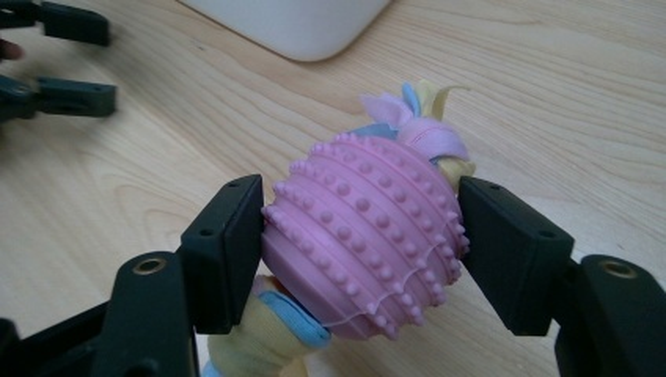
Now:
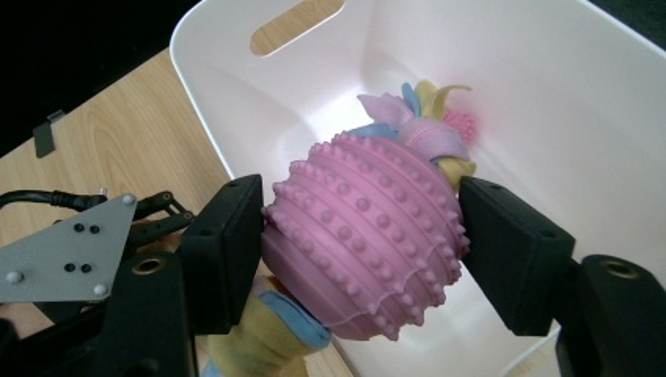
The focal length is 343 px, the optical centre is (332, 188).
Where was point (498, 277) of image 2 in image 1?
on the gripper
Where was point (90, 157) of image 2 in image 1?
out of view
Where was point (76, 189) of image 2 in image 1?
out of view
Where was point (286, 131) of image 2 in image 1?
out of view
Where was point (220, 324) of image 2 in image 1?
on the gripper
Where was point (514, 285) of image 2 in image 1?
on the gripper
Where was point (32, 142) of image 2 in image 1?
out of view
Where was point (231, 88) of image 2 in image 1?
out of view
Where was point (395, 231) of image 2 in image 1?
moved
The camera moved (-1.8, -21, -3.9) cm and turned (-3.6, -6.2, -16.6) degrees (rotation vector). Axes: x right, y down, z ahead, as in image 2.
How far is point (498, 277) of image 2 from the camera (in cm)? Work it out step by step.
In image 1: it moves with the camera, so can't triangulate
Depth ≈ 8.0 cm
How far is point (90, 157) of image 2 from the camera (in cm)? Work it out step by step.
In image 1: out of view, so can't triangulate
Depth ≈ 36.7 cm
